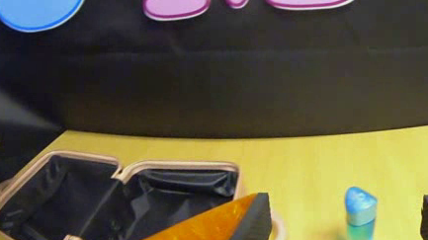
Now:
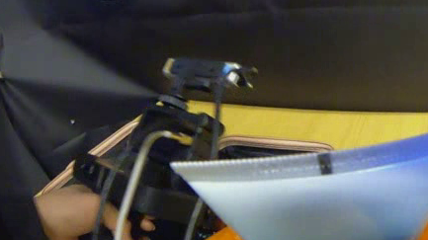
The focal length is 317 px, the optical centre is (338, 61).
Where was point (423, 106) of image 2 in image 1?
[301, 131]
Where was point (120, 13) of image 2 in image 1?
[36, 46]
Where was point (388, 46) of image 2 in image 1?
[271, 82]
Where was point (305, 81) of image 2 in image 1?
[201, 113]
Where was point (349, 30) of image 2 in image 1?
[239, 69]
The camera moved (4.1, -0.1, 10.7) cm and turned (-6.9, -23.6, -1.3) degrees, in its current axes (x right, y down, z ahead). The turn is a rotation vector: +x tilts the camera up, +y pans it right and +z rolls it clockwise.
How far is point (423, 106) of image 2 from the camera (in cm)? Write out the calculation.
Match in image 1: (301, 131)
Lens distortion: too large to triangulate
Estimated depth ≈ 54.7 cm
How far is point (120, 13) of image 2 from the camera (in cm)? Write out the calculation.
Match in image 1: (36, 46)
Lens distortion: too large to triangulate
Estimated depth ≈ 52.6 cm
